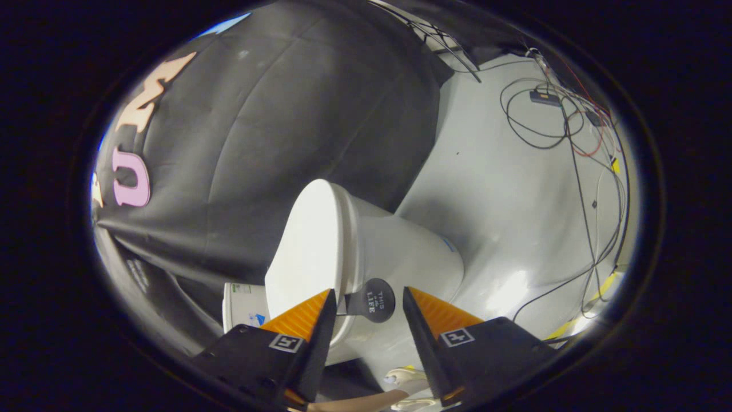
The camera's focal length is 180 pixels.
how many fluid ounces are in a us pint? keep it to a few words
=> 16 fluid ounces
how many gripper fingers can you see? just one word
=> two
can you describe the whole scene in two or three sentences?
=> two dark gripper fingers with orange ridged inner parts reach in from the bottom, near a white container with a small dark round tag by it. behind it hangs a black sheet with colourful letters along the left side. on the right is a pale grey surface with tangled black and red cables.
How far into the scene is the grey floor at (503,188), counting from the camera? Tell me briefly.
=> Seen from the camera, the grey floor at (503,188) lies at a depth of 259 mm.
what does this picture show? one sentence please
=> a fisheye view of a gripper with black and orange fingers in front of a white bin-like container, with a black sheet and some loose cables around it.
